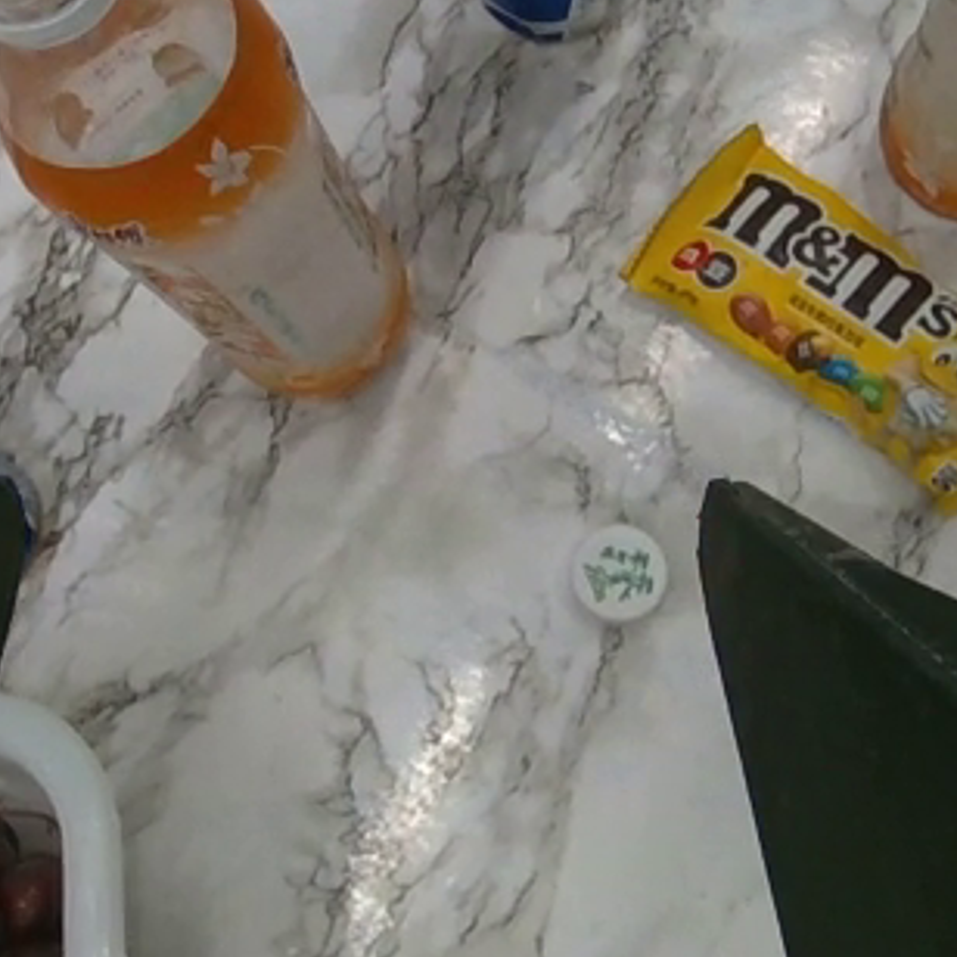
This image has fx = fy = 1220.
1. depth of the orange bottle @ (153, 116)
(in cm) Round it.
About 24 cm.
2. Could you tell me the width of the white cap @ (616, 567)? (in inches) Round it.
About 1 in.
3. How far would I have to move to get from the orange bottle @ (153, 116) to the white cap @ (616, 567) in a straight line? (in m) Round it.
About 0.20 m.
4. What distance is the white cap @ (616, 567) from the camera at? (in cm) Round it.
About 36 cm.
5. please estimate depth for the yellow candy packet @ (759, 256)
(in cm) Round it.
About 38 cm.
